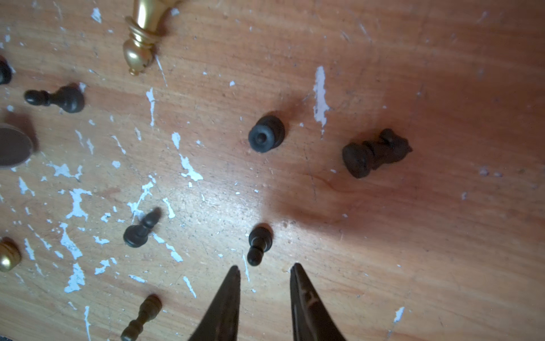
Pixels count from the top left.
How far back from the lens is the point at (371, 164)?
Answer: around 9.5 centimeters
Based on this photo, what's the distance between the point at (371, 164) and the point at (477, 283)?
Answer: around 9.9 centimeters
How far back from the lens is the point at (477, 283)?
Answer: around 11.3 centimeters
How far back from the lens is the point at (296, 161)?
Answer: around 11.4 centimeters
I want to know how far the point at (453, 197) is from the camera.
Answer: around 10.5 centimeters
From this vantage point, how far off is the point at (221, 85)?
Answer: around 11.1 centimeters
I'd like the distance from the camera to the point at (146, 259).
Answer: around 15.1 centimeters
